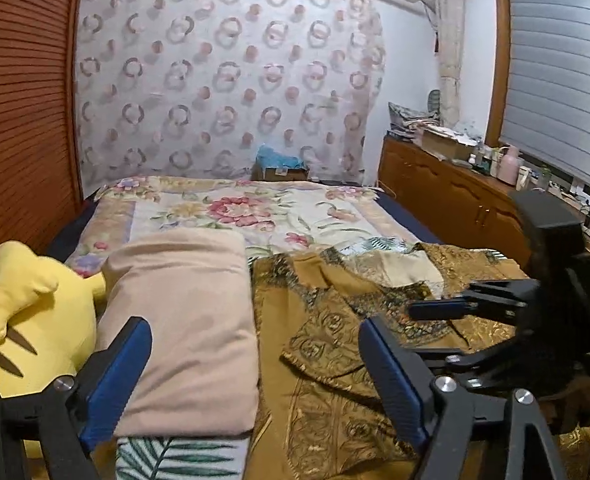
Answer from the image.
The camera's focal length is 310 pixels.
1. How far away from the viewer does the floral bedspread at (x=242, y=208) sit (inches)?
about 48.2 inches
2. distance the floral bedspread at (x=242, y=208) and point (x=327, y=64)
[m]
about 1.386 meters
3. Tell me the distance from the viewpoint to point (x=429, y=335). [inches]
about 12.3 inches
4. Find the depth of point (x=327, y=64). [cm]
about 191.2 centimeters
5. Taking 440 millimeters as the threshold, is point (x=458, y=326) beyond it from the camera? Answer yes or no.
no
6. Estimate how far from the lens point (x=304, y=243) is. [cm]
about 103.4 centimeters
